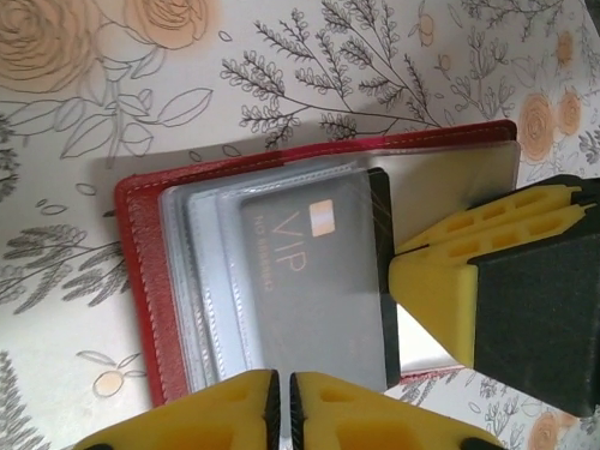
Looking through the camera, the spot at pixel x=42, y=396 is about 126 millimeters away.
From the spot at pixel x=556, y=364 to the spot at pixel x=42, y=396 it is 145 millimeters.
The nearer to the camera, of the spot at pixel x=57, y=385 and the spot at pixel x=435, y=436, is the spot at pixel x=435, y=436.
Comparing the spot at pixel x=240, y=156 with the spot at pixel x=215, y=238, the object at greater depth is the spot at pixel x=240, y=156.
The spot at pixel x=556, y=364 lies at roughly 137 millimeters from the camera.
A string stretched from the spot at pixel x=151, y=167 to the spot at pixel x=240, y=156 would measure 31 millimeters.
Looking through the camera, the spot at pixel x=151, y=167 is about 139 millimeters away.
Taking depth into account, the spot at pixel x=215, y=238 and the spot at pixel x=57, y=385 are 61 millimeters apart.
